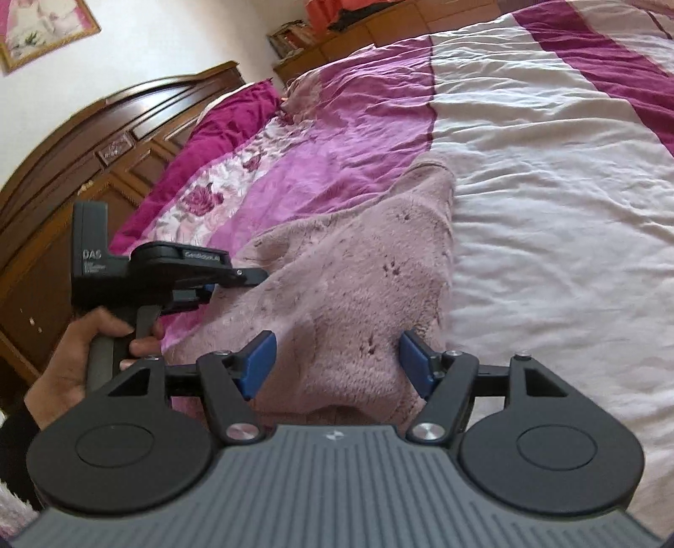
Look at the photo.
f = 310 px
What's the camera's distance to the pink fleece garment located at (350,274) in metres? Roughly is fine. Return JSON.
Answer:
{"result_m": 0.18}
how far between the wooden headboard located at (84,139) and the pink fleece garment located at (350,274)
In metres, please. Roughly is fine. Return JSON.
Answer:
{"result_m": 1.28}
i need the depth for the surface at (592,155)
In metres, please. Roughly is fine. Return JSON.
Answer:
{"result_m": 0.21}
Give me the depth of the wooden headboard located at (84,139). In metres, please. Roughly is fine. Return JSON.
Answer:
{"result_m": 0.85}
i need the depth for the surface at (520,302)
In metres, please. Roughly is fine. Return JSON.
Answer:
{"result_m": 0.17}
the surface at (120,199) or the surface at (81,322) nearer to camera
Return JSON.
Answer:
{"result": "surface at (81,322)"}
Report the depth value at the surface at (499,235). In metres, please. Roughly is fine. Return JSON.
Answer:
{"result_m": 0.22}
